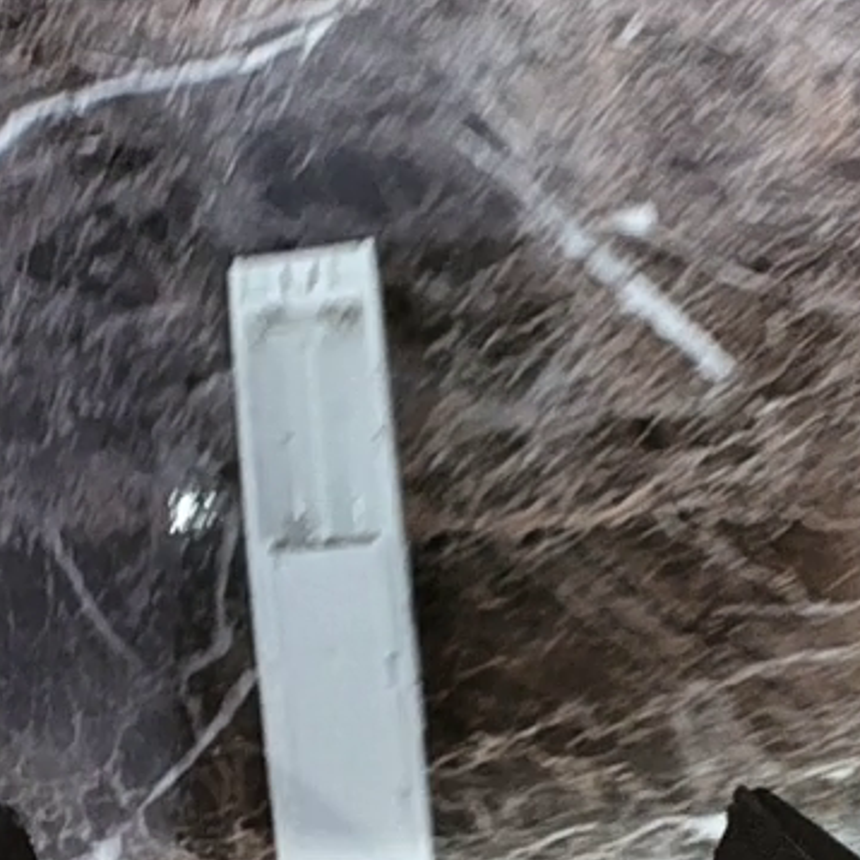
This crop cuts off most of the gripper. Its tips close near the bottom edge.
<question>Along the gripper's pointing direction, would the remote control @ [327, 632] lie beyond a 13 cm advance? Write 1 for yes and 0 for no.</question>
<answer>0</answer>
